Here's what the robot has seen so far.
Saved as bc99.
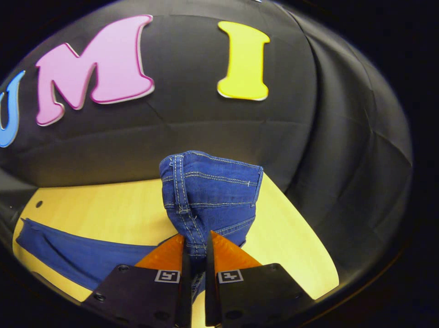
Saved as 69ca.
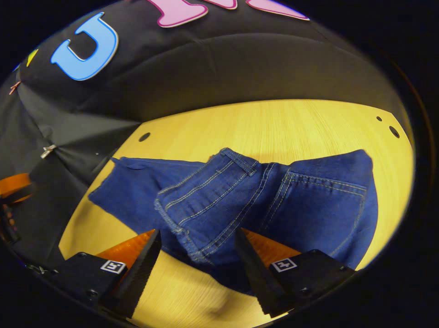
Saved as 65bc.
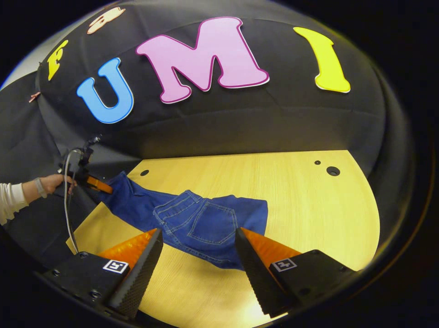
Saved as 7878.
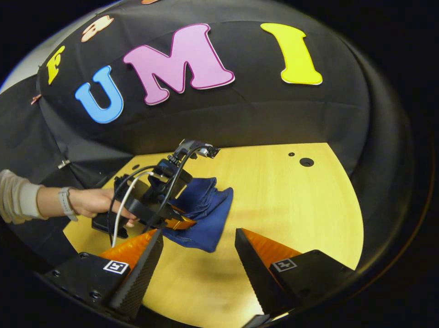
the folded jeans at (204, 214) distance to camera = 388 mm.
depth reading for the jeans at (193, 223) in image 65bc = 375 mm.
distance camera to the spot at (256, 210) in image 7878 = 388 mm.
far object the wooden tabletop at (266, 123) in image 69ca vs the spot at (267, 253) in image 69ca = The wooden tabletop at (266, 123) in image 69ca.
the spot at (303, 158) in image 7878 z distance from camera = 510 mm.
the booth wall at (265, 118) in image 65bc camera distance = 485 mm.
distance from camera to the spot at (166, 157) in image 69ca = 373 mm.
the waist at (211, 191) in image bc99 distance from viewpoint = 145 mm.
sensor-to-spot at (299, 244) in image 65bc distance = 278 mm.
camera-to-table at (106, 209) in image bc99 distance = 336 mm.
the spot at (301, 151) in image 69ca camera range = 252 mm.
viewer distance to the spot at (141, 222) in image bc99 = 325 mm.
